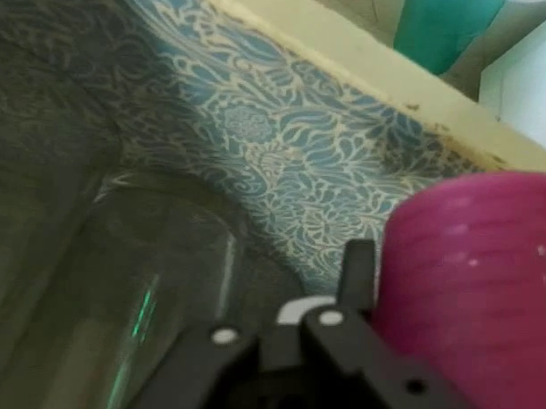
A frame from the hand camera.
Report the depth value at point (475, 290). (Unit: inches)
5.0in.
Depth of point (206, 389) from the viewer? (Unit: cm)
10.2cm.
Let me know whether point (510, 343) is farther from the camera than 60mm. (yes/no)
Yes.
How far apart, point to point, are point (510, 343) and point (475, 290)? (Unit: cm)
1.3cm.
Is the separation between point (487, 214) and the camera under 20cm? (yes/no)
Yes.
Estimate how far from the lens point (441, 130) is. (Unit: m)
0.219m.
